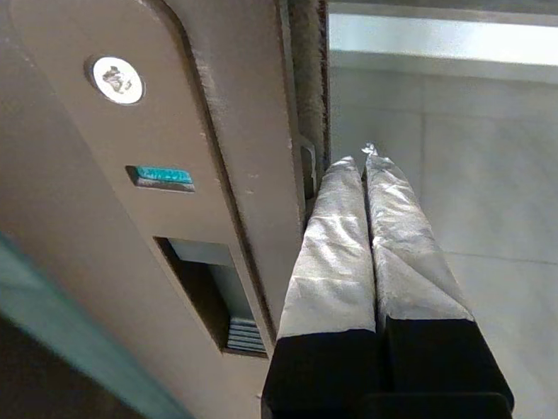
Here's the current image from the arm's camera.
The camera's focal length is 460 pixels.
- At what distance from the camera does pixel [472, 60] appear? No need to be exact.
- Roughly 5 feet from the viewpoint.
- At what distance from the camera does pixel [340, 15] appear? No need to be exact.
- Roughly 5 feet from the viewpoint.
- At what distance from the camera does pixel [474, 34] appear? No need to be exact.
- Roughly 5 feet from the viewpoint.
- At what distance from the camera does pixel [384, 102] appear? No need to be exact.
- Roughly 5 feet from the viewpoint.
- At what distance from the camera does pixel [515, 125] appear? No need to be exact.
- Roughly 5 feet from the viewpoint.
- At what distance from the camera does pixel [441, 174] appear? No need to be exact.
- Roughly 5 feet from the viewpoint.
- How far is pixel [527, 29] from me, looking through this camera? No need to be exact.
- Close to 5 feet.
